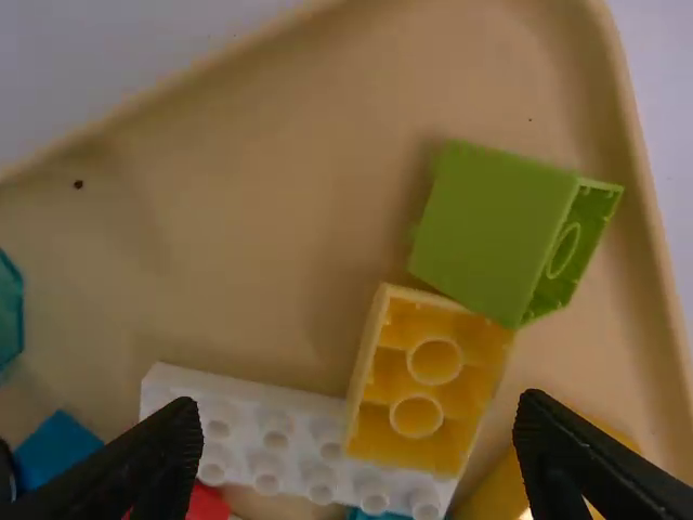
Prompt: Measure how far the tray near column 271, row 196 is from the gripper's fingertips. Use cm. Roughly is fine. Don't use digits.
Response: Six centimetres

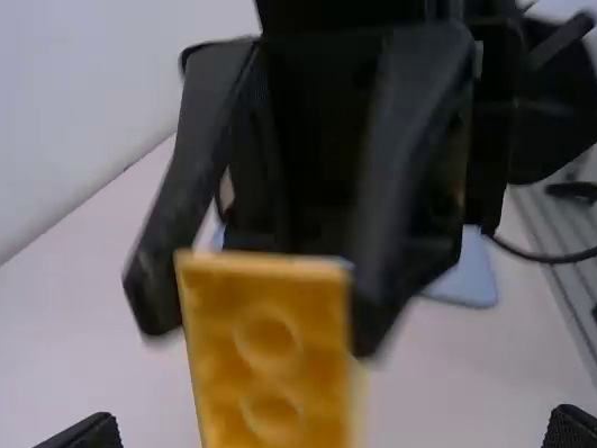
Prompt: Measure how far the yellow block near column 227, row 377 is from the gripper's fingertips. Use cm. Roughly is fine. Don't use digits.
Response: Three centimetres

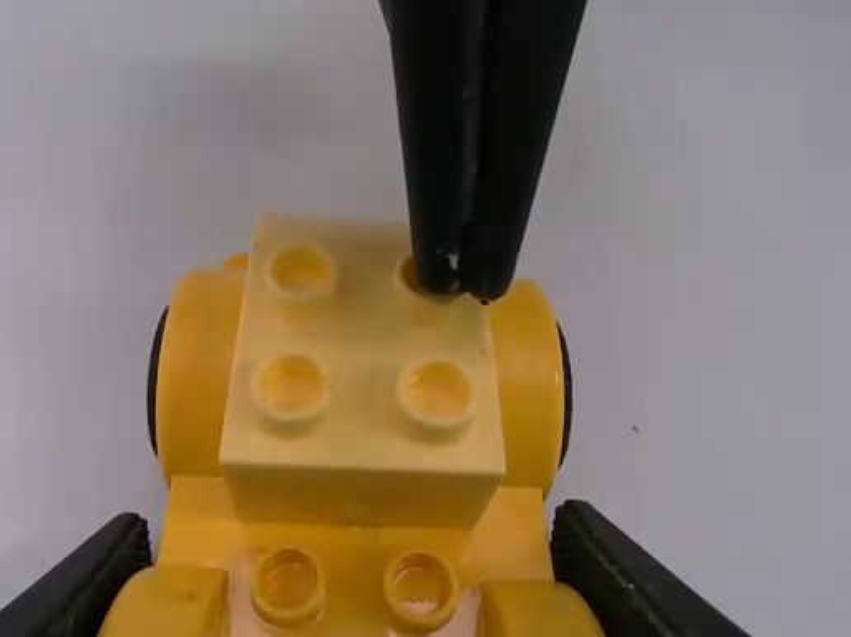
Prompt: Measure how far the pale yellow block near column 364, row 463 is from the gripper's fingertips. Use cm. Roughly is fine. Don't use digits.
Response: Three centimetres

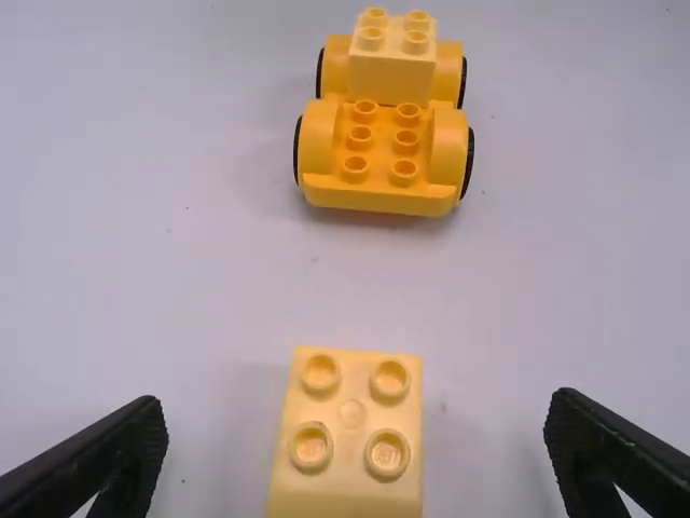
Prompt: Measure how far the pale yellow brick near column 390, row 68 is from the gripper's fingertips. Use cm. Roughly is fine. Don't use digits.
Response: Twelve centimetres

